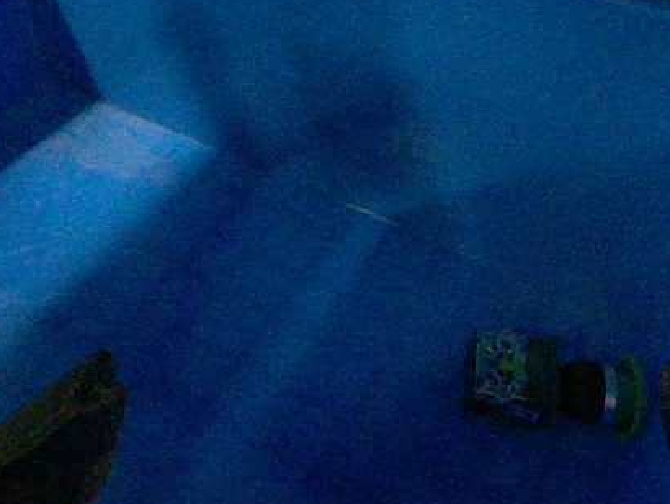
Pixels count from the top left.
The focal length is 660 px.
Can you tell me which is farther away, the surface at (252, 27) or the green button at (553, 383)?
The surface at (252, 27).
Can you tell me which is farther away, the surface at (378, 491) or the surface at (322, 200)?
The surface at (322, 200).
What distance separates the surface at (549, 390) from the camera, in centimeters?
Roughly 29.1 cm.
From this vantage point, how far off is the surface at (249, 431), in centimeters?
Roughly 30.2 cm.
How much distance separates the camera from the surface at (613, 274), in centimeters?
Roughly 33.0 cm.
